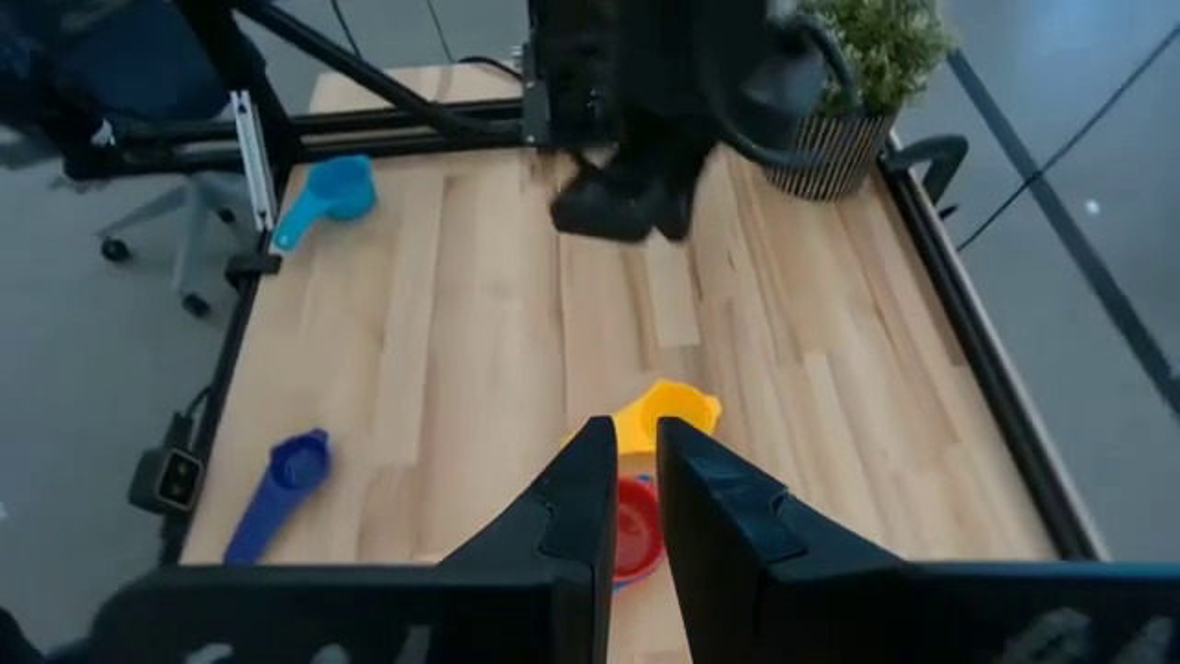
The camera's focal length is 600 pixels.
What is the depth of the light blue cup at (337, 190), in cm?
65.6
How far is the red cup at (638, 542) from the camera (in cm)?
44.6
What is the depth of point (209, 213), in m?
1.800
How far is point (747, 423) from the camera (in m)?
0.548
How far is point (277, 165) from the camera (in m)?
0.726
